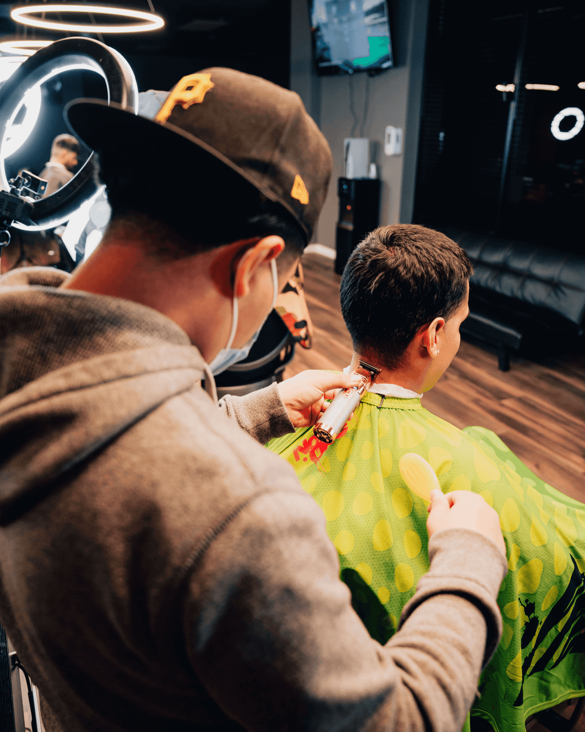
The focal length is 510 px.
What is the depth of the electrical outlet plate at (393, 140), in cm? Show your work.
Opposite edges: (391, 125), (390, 155)
Actual size: about 32.2 cm
Size in pixels = sqrt((391 - 390)^2 + (155 - 125)^2) = 30 px
Distance from the camera = focal length * actual size / size in pixels = 510 * 32.2 / 30 = 547.4 cm
